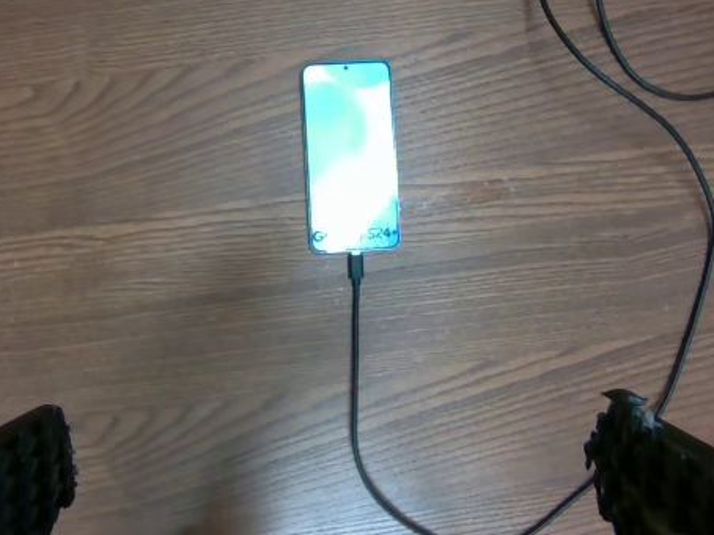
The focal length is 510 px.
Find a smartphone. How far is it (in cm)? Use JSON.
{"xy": [353, 183], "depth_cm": 42.6}
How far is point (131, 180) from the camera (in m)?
0.426
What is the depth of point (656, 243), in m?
0.444
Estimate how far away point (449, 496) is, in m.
0.440
